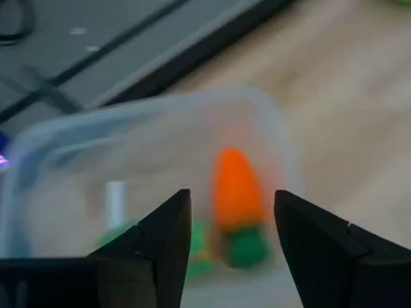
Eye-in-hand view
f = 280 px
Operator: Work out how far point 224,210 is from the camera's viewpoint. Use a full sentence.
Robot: The camera is separated from point 224,210 by 7.8 inches.
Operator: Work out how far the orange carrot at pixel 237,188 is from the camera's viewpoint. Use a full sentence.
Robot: The camera is separated from the orange carrot at pixel 237,188 by 7.9 inches.
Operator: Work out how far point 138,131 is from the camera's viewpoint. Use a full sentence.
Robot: The camera is separated from point 138,131 by 10.6 inches.
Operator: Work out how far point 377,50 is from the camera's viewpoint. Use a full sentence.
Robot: The camera is separated from point 377,50 by 10.5 inches.
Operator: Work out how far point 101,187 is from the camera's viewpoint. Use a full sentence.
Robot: The camera is separated from point 101,187 by 9.9 inches.
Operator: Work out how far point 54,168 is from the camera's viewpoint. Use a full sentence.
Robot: The camera is separated from point 54,168 by 10.4 inches.
